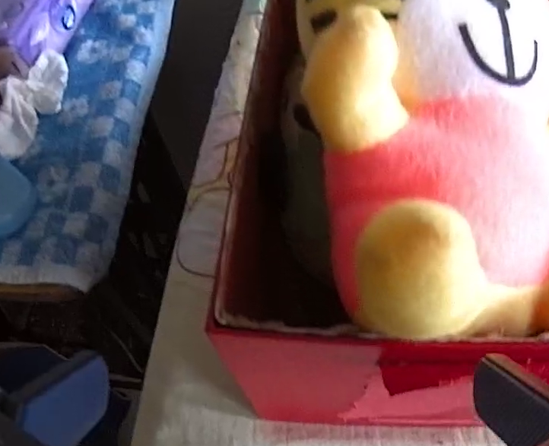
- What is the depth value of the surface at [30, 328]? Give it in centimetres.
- 102.2 centimetres
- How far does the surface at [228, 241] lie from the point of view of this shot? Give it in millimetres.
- 195 millimetres
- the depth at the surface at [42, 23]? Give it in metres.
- 0.460 metres
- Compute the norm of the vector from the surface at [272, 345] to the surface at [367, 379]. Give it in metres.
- 0.045 metres
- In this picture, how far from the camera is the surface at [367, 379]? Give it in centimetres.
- 20.3 centimetres
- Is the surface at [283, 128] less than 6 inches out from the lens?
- no
